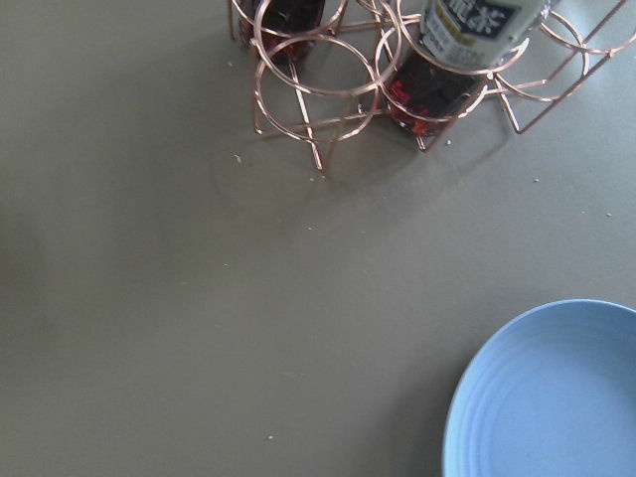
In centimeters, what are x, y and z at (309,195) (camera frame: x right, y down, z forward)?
(-0.7, -3.6, 36.3)

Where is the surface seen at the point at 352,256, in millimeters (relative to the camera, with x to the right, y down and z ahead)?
(26, 12, 355)

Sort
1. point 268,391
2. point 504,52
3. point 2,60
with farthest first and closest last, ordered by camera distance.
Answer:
point 2,60 > point 268,391 > point 504,52

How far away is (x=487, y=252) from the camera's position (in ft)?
1.215

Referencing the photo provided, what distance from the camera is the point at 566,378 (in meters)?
0.353

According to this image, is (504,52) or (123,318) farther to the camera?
(123,318)

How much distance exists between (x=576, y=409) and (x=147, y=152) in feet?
1.248

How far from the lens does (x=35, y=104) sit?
0.352m

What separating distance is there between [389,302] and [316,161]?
124 mm

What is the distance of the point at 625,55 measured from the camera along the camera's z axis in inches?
17.31

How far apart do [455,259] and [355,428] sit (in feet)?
0.488

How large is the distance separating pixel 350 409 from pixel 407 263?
0.383ft

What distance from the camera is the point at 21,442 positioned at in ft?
0.967

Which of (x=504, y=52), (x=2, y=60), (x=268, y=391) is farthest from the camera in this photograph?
(x=2, y=60)

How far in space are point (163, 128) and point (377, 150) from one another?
171 mm

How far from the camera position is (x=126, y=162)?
351 mm

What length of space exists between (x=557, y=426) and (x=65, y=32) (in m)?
0.491

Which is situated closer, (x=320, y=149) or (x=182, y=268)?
(x=182, y=268)

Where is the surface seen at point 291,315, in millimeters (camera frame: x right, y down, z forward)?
(-20, 54, 337)

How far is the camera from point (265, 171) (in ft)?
1.192

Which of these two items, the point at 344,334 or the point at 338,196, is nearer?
the point at 344,334

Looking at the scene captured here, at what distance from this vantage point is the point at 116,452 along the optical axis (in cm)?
30.0

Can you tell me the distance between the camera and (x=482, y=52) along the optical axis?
265mm
